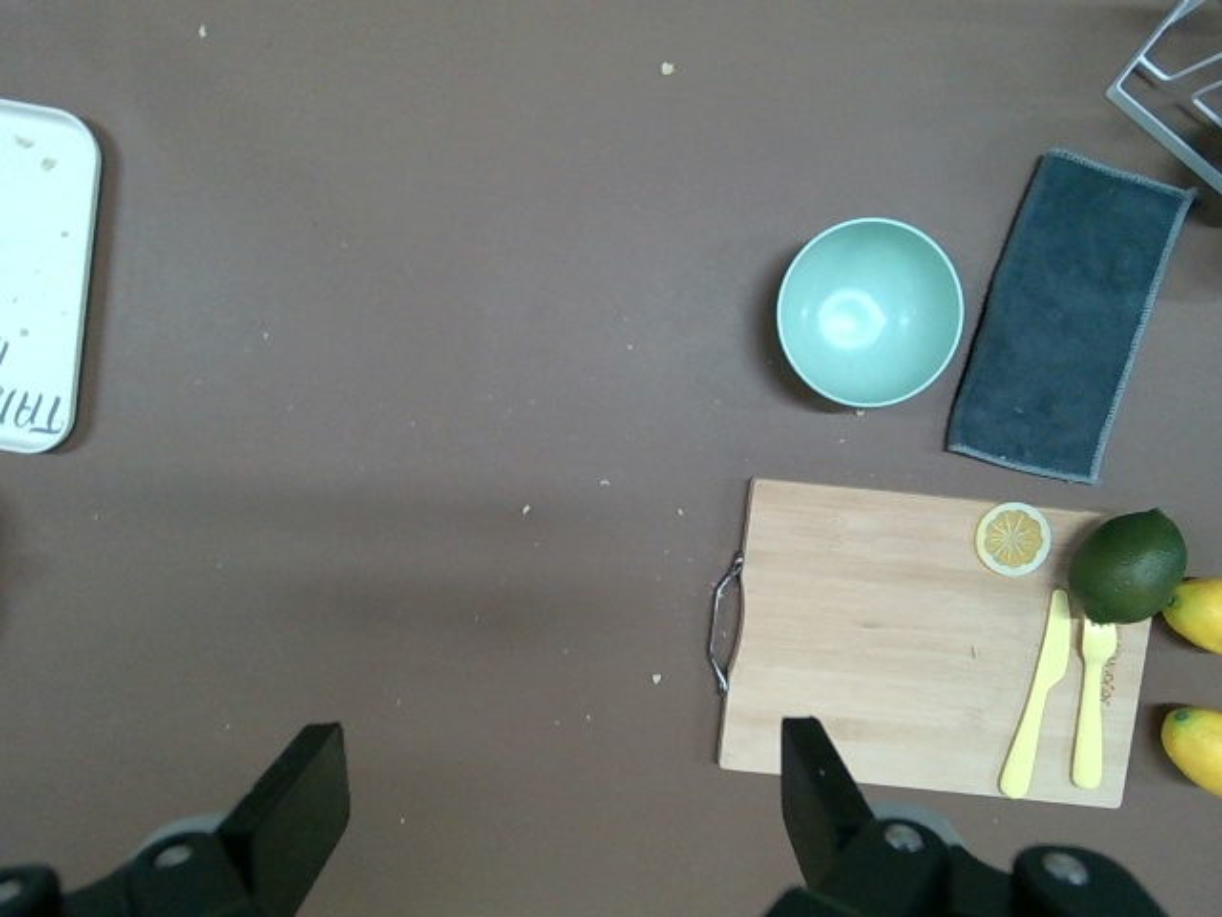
Width-wise, the lemon slice comes in at 59 mm.
The breadth of the green bowl is about 130 mm.
The real-world distance between the cutting board located at column 881, row 631 and the lemon slice located at column 1012, row 533 is approximately 127 mm.
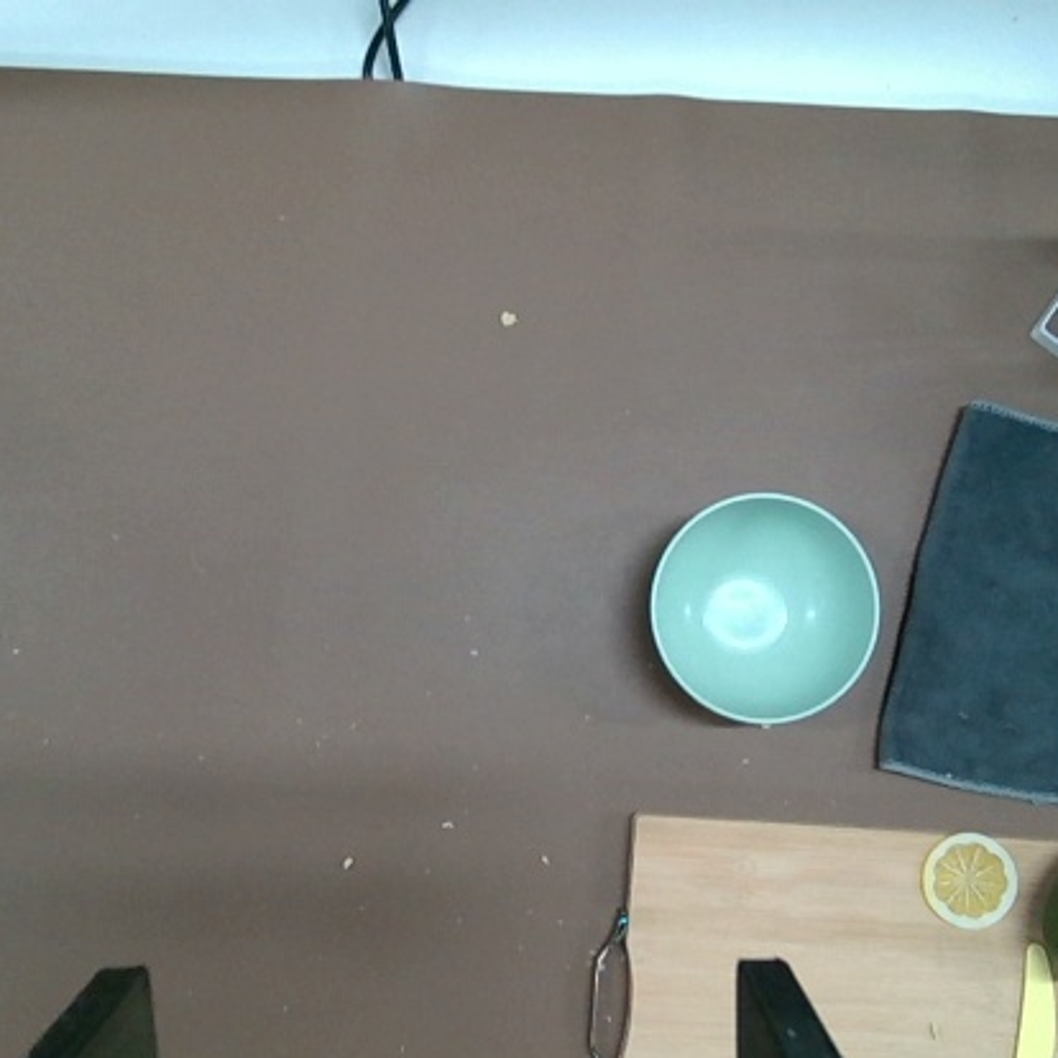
The real-world distance between the cutting board located at column 913, row 995 and the lemon slice located at column 972, row 880 is approximately 79 mm.
